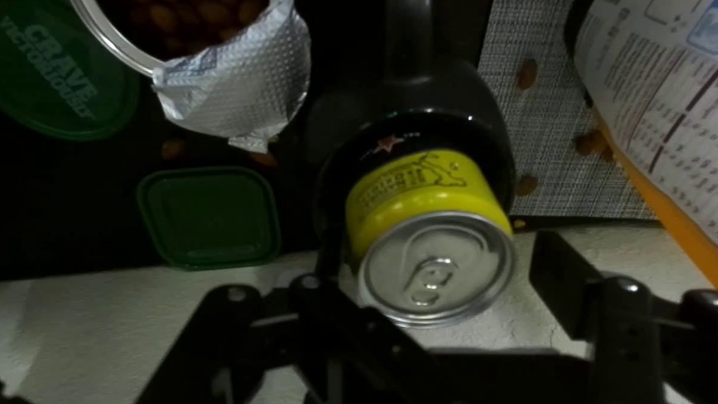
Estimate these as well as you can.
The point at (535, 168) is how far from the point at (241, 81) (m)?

Looks like 0.217 m.

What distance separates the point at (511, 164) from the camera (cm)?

Roughly 17.9 cm.

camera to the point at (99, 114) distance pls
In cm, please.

25.8 cm or so.

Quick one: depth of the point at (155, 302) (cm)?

I'd estimate 31.6 cm.

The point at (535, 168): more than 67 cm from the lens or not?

No.

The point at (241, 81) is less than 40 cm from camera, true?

Yes.

